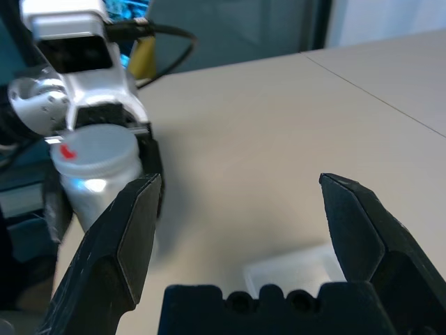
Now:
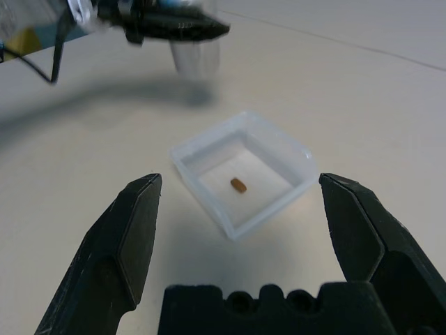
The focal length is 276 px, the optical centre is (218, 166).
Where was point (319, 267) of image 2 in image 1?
out of view
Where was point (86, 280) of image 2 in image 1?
on the gripper
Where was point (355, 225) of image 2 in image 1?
on the gripper
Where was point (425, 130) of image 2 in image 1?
out of view
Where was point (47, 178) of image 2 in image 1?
hidden
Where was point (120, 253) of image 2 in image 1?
on the gripper
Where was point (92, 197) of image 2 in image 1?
[147, 277]
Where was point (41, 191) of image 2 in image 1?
hidden
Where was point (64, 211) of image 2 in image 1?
hidden
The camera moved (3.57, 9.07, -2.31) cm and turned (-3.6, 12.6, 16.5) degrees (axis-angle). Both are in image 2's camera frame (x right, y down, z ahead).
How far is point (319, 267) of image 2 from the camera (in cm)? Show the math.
Match in image 1: out of view, so can't triangulate
Depth by eye ≈ 21.3 cm
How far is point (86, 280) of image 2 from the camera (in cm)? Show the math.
Match in image 1: it moves with the camera, so can't triangulate
Depth by eye ≈ 6.8 cm
